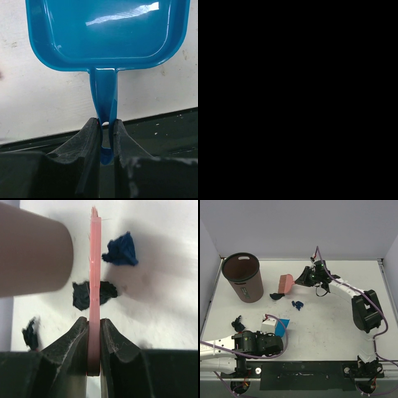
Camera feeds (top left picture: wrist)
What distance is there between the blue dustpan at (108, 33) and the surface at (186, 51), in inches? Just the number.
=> 5.7
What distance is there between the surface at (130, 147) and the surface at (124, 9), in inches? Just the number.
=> 4.3
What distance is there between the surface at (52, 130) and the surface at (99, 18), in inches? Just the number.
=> 7.5
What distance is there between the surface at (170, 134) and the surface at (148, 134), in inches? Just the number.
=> 1.3
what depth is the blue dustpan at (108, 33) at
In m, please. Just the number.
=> 0.145
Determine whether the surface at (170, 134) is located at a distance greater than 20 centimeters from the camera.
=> Yes
